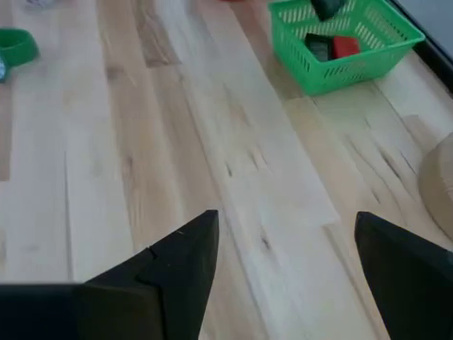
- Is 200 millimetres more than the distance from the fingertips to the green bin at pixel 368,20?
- No
